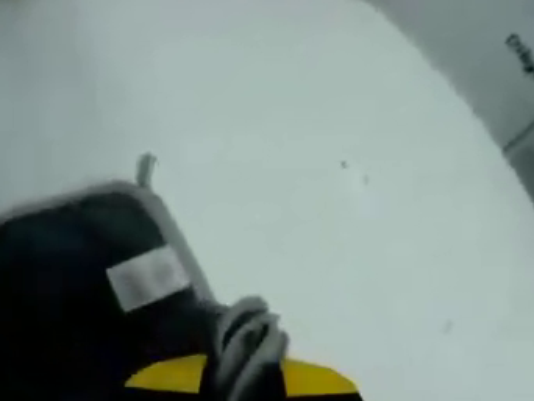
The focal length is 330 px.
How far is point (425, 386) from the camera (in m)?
0.26
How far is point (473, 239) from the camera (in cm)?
40.0
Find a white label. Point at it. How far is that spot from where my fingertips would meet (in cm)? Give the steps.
Where the fingertips would meet: pixel (261, 342), depth: about 12.8 cm
White label: pixel (147, 281), depth: about 20.2 cm
Ahead = object depth - fingertip depth = 20.2 - 12.8 = 7.4 cm
Right of the fingertips: about -6.7 cm
Down from the fingertips: about -0.8 cm
Total distance = sqrt(ahead^2 + right^2 + down^2) = sqrt(7.4^2 + (-6.7)^2 + (-0.8)^2) = 10.0 cm
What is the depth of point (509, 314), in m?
0.36
